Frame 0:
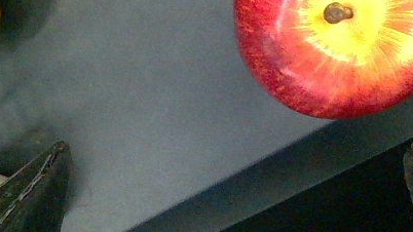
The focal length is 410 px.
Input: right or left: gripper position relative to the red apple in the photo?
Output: Left.
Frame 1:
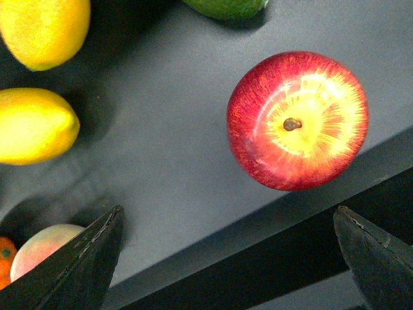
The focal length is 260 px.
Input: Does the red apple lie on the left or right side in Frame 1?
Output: Right.
